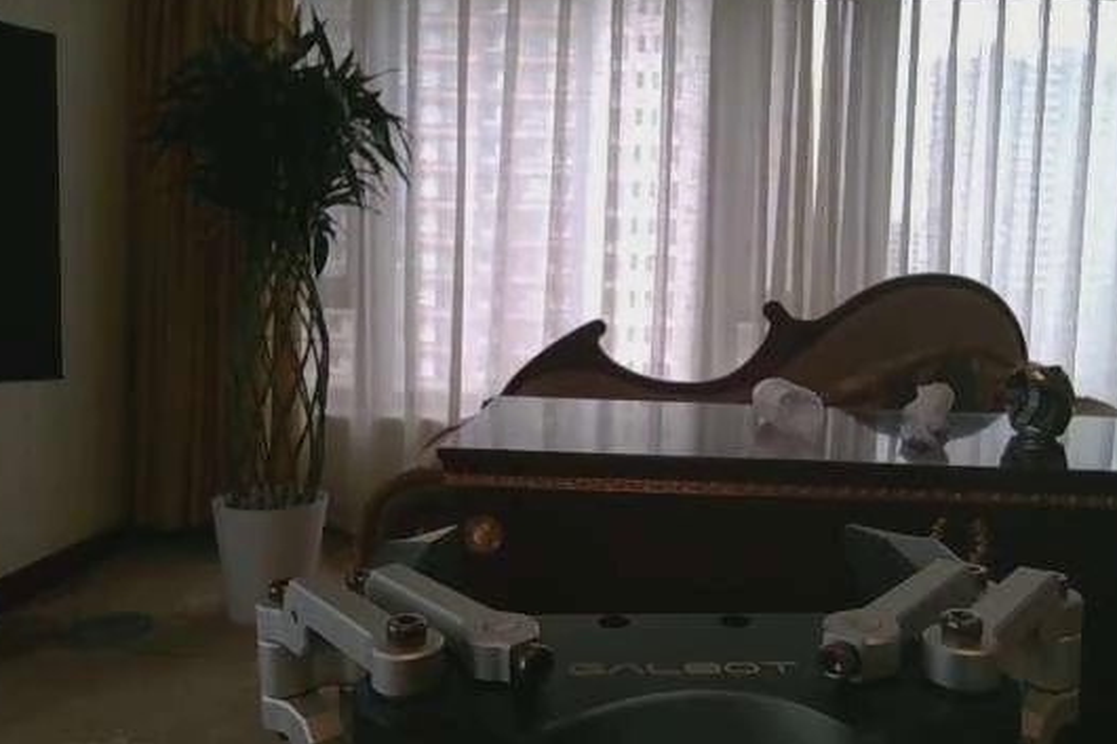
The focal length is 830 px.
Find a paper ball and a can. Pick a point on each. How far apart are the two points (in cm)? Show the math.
Paper ball: at (926, 407), depth ≈ 114.0 cm
Can: at (1037, 399), depth ≈ 111.7 cm
Difference in the image plane ≈ 14.4 cm
Depth difference = 114.0 - 111.7 = 2.3 cm
Straight-line distance = sqrt(difference in the image plane^2 + depth difference^2) = sqrt(14.4^2 + 2.3^2) = 14.6 cm
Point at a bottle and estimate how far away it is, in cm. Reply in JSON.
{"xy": [787, 403], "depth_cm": 106.5}
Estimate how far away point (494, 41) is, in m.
3.087
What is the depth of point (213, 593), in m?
2.598
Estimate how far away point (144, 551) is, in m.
2.967
